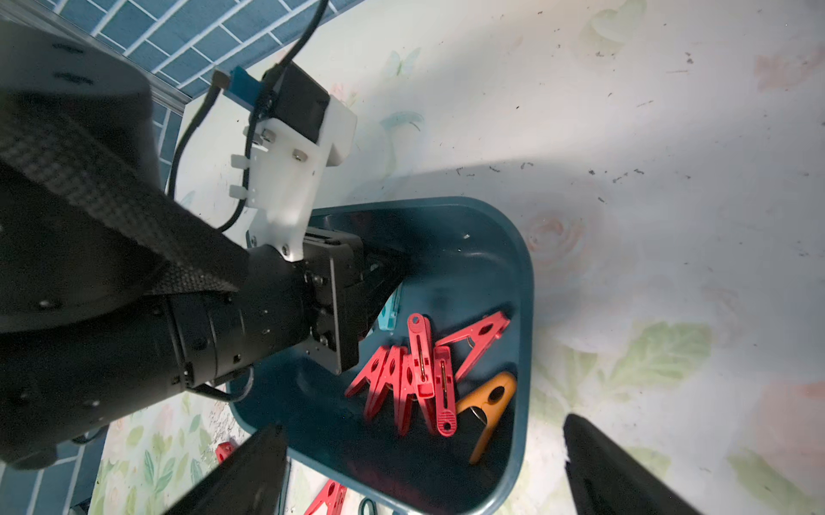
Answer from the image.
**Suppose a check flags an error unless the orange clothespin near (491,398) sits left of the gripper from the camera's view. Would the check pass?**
no

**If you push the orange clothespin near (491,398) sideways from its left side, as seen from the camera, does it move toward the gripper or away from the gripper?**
away from the gripper

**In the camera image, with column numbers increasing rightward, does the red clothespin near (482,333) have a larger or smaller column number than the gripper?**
larger

